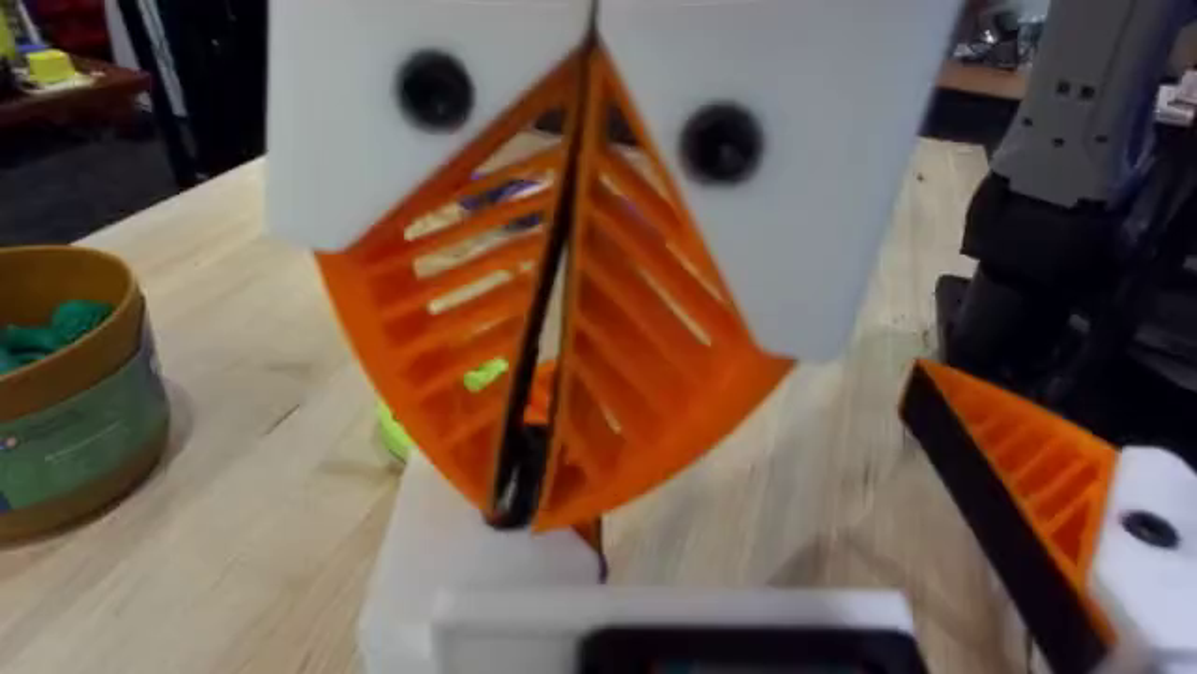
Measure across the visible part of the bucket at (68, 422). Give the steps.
Actual span ~ 14.6 cm
Edge pixels: (85, 248), (85, 519)
Span in pixels = 519 - 248 = 271 px
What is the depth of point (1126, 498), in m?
0.146
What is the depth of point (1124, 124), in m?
0.352
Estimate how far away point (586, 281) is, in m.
0.128
